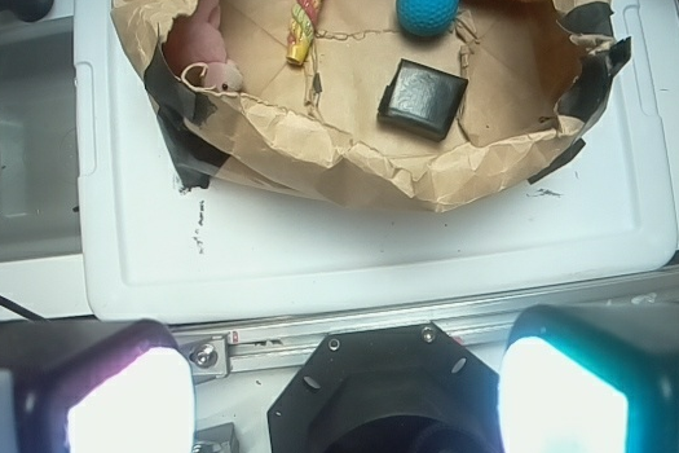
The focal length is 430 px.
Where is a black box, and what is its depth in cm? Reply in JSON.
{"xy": [424, 100], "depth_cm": 27.6}
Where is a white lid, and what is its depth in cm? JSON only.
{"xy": [369, 240], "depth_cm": 28.9}
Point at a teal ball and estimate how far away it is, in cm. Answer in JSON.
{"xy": [427, 4], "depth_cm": 26.9}
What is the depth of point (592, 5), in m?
0.19
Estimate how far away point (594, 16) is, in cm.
19.1
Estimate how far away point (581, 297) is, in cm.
28.2
